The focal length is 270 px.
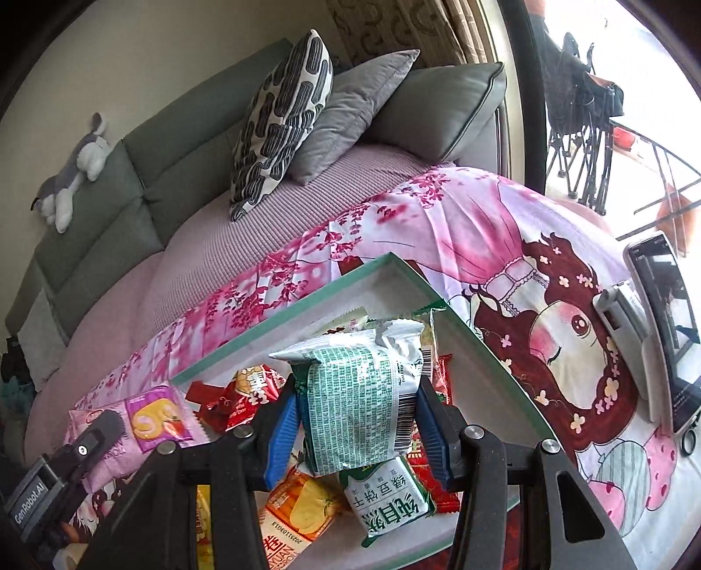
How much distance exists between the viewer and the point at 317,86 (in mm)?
361

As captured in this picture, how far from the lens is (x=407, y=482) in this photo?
0.123 m

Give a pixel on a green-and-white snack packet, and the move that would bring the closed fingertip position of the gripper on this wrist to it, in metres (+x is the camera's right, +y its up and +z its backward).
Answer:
(355,395), offset (-0.001, 0.003, 0.027)

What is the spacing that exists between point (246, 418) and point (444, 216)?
0.305 meters

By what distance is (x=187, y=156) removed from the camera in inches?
27.90

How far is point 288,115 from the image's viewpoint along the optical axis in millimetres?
381

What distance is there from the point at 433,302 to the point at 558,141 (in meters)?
1.261

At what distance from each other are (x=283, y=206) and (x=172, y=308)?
0.913 ft

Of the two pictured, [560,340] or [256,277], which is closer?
[560,340]

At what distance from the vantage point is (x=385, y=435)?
0.354 ft

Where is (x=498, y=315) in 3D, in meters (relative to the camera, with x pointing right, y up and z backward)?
(0.122, -0.005, -0.207)

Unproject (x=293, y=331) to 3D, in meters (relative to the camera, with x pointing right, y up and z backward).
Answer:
(-0.062, -0.022, -0.267)

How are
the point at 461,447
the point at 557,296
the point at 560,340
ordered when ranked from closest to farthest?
the point at 461,447, the point at 560,340, the point at 557,296

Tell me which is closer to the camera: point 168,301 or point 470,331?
point 470,331

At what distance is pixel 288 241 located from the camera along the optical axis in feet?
1.315

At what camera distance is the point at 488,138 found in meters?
0.440

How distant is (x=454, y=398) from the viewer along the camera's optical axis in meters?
0.176

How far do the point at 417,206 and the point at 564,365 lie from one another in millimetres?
268

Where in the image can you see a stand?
[626, 340]
